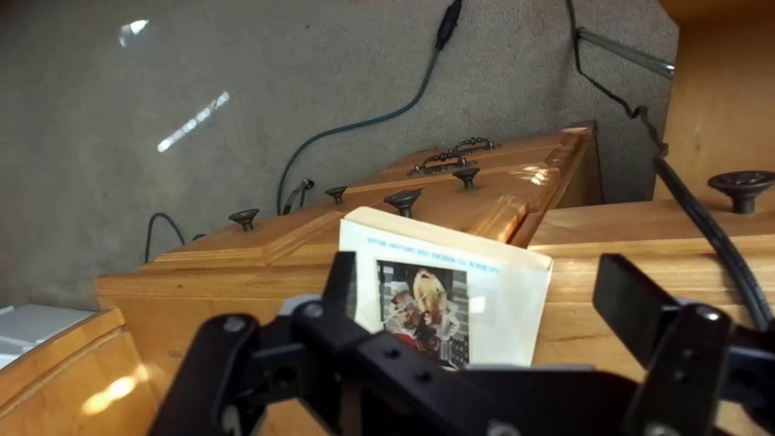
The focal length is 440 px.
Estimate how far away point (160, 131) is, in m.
1.51
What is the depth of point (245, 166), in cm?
136.5
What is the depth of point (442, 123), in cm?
101.3
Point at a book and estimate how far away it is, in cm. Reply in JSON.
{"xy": [505, 303], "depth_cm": 20.2}
